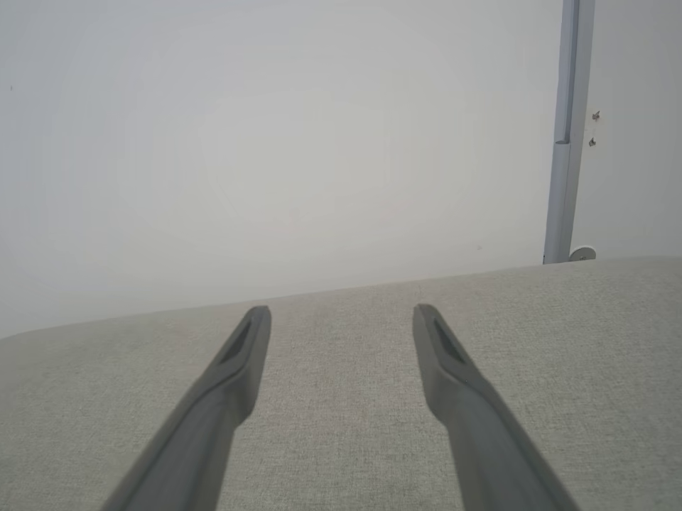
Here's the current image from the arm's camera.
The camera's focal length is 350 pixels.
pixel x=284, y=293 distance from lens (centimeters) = 65.0
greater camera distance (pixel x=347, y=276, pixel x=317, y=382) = pixel x=347, y=276
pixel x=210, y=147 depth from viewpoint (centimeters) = 53.5
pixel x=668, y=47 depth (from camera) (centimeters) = 47.5
